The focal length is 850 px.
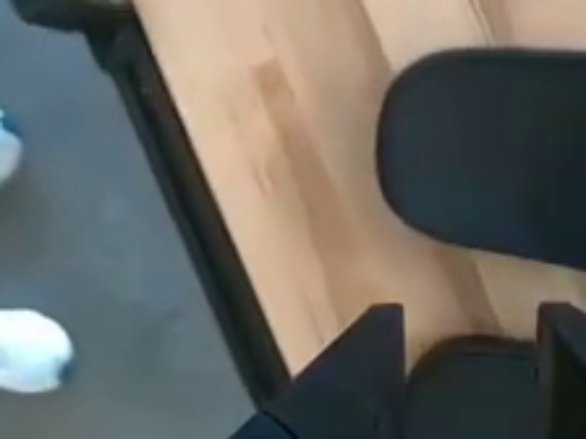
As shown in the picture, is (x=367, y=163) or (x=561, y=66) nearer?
(x=561, y=66)

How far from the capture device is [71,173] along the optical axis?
4.290 feet

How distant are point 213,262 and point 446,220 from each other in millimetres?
110

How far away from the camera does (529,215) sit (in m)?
0.328

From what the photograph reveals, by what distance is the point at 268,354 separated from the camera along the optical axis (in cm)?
38.5

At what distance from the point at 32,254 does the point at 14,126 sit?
195 millimetres

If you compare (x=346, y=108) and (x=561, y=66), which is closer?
(x=561, y=66)

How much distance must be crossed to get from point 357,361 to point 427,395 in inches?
11.24

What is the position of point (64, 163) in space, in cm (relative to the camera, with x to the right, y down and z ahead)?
(-33.6, -8.5, 130.9)

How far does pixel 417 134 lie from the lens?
1.124ft

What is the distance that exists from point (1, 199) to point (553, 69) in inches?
45.69

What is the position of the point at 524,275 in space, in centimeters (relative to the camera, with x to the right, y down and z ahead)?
(9.9, 2.4, 35.2)

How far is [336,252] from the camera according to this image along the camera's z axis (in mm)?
372

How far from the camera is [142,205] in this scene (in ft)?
4.217

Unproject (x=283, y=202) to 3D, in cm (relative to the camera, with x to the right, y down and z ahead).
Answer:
(-0.3, -0.8, 37.5)

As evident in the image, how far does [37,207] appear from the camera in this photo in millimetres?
1328

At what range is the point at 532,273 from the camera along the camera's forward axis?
0.350 metres

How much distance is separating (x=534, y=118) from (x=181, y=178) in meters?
0.159

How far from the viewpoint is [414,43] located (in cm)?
35.3
